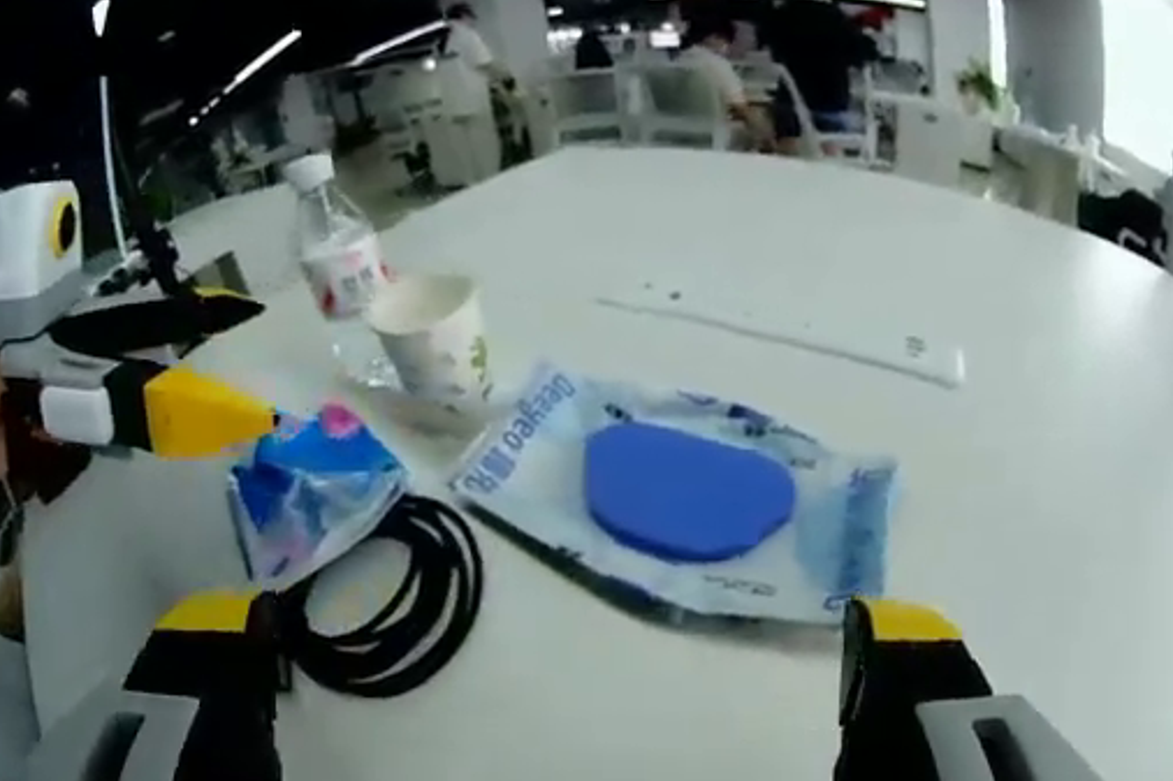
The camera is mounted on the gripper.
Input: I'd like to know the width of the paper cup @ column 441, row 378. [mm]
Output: 55
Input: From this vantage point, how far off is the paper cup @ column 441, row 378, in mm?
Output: 274
